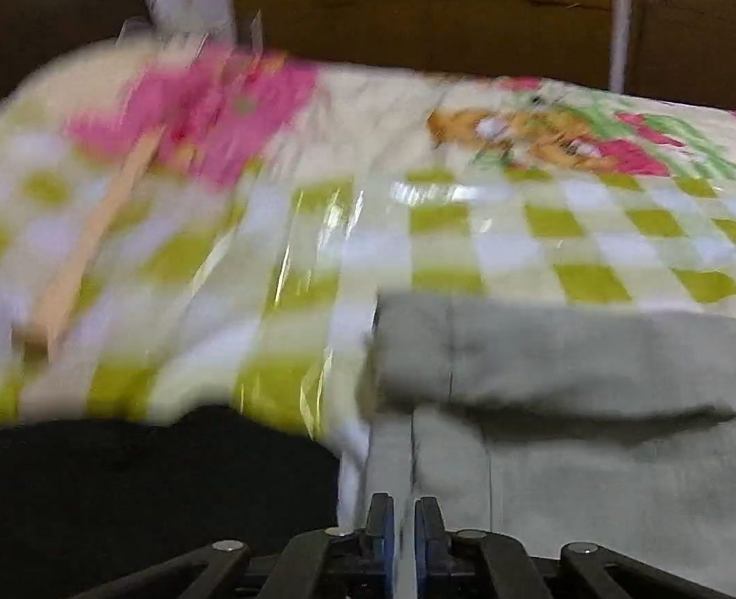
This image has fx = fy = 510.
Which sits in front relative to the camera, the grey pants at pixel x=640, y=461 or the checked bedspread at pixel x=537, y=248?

The grey pants

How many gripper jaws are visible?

Two jaws

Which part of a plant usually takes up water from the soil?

The roots usually take up water from the soil.

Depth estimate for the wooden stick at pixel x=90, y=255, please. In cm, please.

About 42.1 cm

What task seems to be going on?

Handling or folding cloth

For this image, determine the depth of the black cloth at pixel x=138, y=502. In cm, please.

About 20.0 cm

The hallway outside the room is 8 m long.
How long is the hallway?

The hallway is 8 m long.

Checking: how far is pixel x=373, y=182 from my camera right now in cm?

About 53.1 cm

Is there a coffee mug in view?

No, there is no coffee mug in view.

